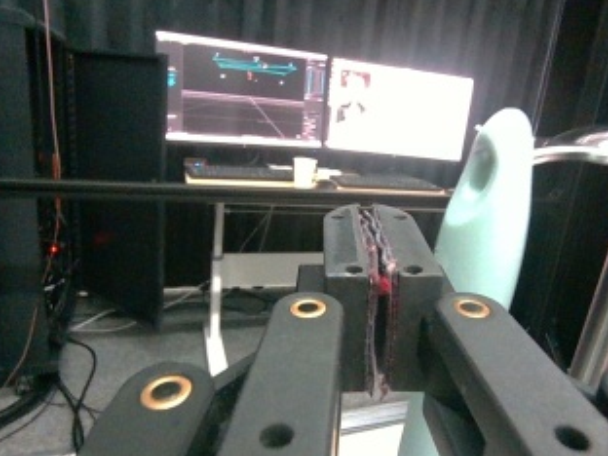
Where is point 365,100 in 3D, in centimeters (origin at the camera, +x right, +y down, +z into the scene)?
(24.0, -49.6, 163.4)

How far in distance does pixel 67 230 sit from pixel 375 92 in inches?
54.68

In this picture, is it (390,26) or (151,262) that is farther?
(390,26)

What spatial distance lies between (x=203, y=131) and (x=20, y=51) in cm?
54.5

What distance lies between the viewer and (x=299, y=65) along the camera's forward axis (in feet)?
4.986

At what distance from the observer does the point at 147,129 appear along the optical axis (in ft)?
4.785

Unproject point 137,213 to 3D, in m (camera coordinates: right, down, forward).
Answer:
(-0.610, -0.054, 1.587)

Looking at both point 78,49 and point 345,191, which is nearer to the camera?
point 345,191

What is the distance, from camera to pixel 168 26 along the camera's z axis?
1.750 m

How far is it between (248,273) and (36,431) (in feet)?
2.728

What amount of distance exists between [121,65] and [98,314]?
3.467 ft

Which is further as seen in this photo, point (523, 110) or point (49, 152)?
point (523, 110)

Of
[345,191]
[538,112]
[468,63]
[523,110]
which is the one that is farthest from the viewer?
[523,110]

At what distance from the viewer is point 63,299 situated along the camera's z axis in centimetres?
167.8

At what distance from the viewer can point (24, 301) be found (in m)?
1.292

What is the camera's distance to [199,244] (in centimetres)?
204.8

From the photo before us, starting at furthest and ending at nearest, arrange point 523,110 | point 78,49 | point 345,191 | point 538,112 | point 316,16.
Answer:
point 523,110, point 316,16, point 78,49, point 538,112, point 345,191

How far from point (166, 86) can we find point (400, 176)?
1.028m

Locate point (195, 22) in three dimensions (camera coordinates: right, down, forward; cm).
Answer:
(-44.6, -85.2, 177.3)

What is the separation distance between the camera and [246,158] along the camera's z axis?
1664 millimetres

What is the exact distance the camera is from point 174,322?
6.239 ft

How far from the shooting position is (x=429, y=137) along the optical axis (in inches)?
69.65

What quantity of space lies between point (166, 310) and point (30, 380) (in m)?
0.630
